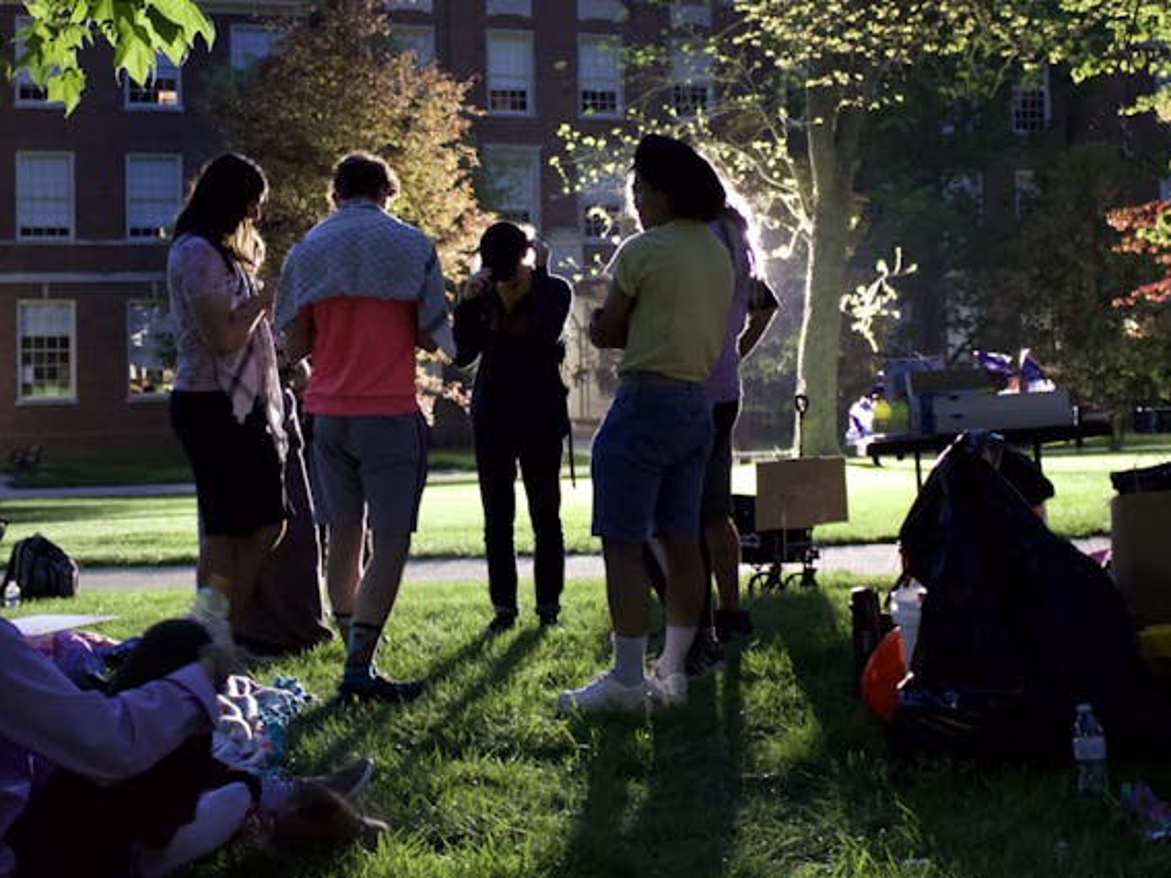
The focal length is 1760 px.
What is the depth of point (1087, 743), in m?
4.824
